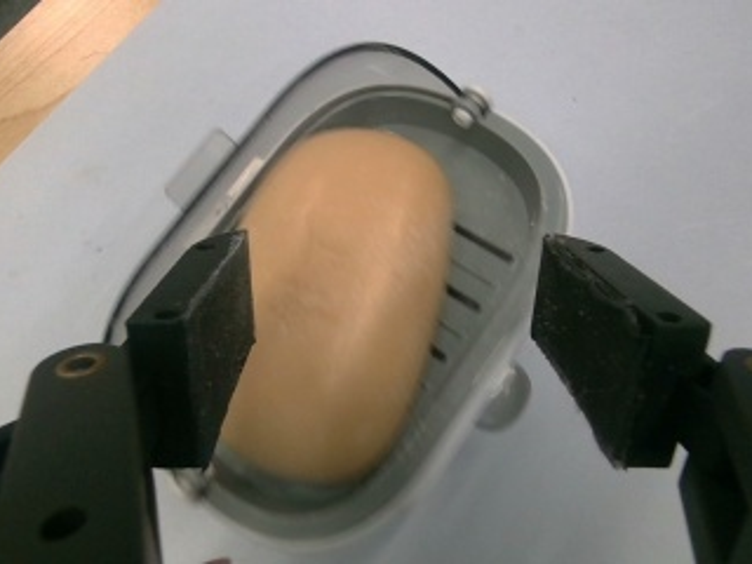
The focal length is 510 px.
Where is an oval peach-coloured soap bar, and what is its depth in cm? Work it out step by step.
Location: (309, 372)
Edge pixels: (323, 482), (355, 131)
Size in pixels = sqrt((355 - 323)^2 + (482 - 131)^2) = 352 px
Actual size: about 9.4 cm
Depth = focal length * actual size / size in pixels = 510 * 9.4 / 352 = 13.6 cm
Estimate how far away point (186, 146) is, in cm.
19.3
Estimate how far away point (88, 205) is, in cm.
18.9
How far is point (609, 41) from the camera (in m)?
0.192
